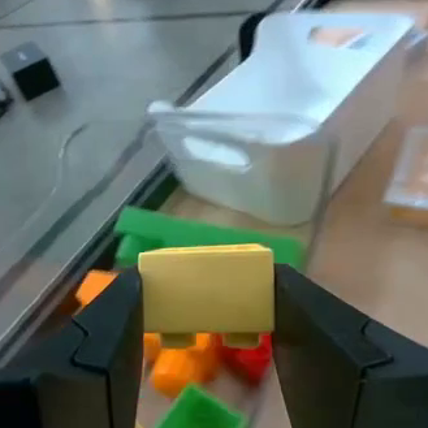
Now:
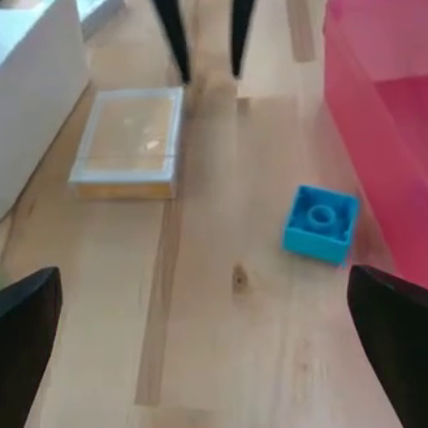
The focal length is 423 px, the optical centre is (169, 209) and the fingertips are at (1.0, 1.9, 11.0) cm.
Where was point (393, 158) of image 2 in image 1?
out of view
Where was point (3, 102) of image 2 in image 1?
[340, 123]
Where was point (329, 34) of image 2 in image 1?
out of view
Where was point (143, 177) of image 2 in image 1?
out of view
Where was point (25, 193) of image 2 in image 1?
[328, 206]
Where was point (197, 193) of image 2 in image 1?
out of view
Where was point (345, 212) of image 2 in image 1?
out of view
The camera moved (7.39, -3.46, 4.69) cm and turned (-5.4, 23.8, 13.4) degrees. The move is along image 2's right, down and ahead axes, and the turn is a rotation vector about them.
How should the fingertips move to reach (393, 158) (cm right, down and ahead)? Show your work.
Same point in image 1: out of view, so can't triangulate
Depth by eye ≈ 20.0 cm
Right of the camera = (x − centre x) × depth ÷ focal length = (393 − 169) × 20.0 ÷ 423 = 10.6 cm
Down from the camera = (y − centre y) × depth ÷ focal length = (158 − 209) × 20.0 ÷ 423 = -2.4 cm
Offset = (right, down, depth) − fingertips = (10.6, -2.4, 20.0) − (1.0, 1.9, 11.0) = (9.6, -4.3, 9.0) cm
Between the fingers? no
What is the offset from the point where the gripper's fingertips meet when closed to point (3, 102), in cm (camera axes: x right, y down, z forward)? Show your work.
Same point in image 1: (340, 123)
Lens distortion: small
Without the rotation = (340, 123) rotated by (5.4, -23.8, -13.4) degrees = (131, 71)
Disparity in x = 131 − 3 = 128 px
Pixels from centre = 131 − 169 = -38 px
Depth = (focal length × move right − pixels from centre × move ahead) ÷ disparity = (423 × 7.39 − (-38) × 4.69) ÷ 128 = (3125.97 − (-178.22)) ÷ 128 = 3304.19 ÷ 128 = 25.8 cm
Right of the camera = (x − centre x) × depth ÷ focal length = (3 − 169) × 25.8 ÷ 423 = -10.1 cm
Down from the camera = (y − centre y) × depth ÷ focal length = (102 − 209) × 25.8 ÷ 423 = -6.5 cm
Offset = (right, down, depth) − fingertips = (-10.1, -6.5, 25.8) − (1.0, 1.9, 11.0) = (-11.1, -8.4, 14.8) cm
Between the fingers? no
